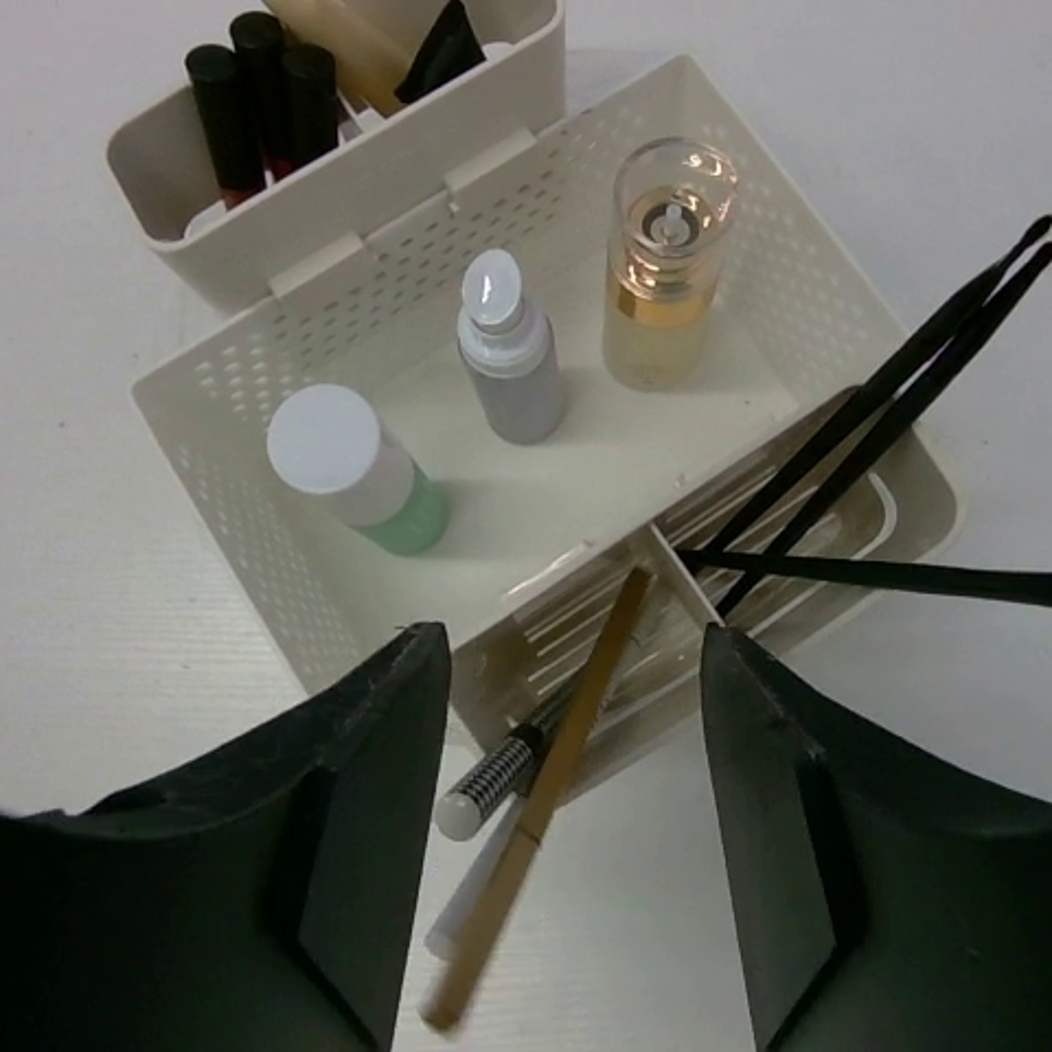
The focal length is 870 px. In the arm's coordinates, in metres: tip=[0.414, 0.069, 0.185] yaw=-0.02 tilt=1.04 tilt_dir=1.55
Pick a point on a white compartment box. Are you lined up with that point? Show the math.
White compartment box: pixel (638, 476)
Going straight down, the gripper lands at: (579, 666)
Gap right in the picture: about 0.024 m
Gap up in the picture: about 0.072 m
Picture right, in the arm's axes = (cos(yaw), sin(yaw)) = (cos(-0.02), sin(-0.02)) = (1.000, -0.020)
Picture up, in the arm's axes = (-sin(yaw), cos(yaw)) = (0.020, 1.000)
Move = gap right * picture right + gap up * picture up = 0.024 * (1.000, -0.020) + 0.072 * (0.020, 1.000) = (0.025, 0.072) m
Target = tip + move = (0.414, 0.069) + (0.025, 0.072) = (0.439, 0.141) m
Distance to move = sqrt(0.025^2 + 0.072^2) = 0.076 m
Lined up (within 0.02 m)? 0.076 >= 0.02, so no
